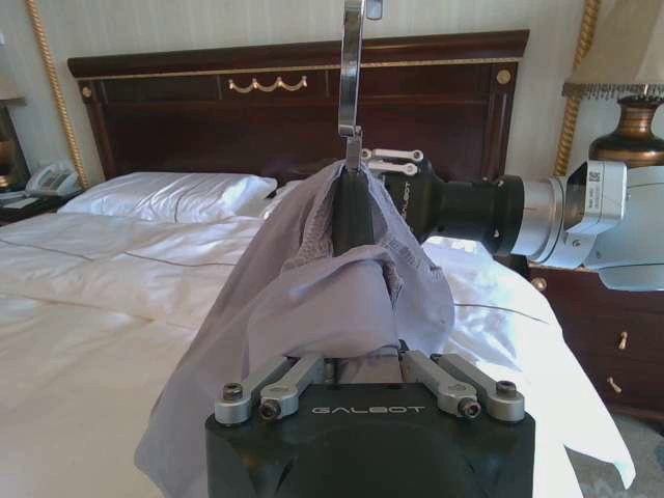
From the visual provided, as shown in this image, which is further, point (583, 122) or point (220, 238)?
point (583, 122)

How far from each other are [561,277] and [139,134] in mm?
1894

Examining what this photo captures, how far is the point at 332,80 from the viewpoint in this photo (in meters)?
1.611

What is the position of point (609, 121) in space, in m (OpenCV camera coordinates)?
(0.990, -0.476, 1.459)

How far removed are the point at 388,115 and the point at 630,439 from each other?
138.0 cm

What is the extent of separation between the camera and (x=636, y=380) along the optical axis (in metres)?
1.253

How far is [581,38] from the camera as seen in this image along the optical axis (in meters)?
1.370

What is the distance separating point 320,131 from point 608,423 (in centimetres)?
140.7

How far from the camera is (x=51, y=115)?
6.945 feet

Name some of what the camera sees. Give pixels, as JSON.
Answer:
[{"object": "blue-grey fabric", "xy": [312, 311]}]

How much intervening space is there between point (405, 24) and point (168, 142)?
1.180m

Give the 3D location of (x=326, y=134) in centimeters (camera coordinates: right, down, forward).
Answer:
(-3.3, -50.2, 171.3)

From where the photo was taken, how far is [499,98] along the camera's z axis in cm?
147.2

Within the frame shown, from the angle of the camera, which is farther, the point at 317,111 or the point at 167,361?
the point at 317,111

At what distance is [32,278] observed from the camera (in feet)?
3.473

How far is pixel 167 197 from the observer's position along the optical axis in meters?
1.640

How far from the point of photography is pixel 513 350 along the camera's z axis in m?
0.708

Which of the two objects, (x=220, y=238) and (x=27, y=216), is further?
(x=27, y=216)
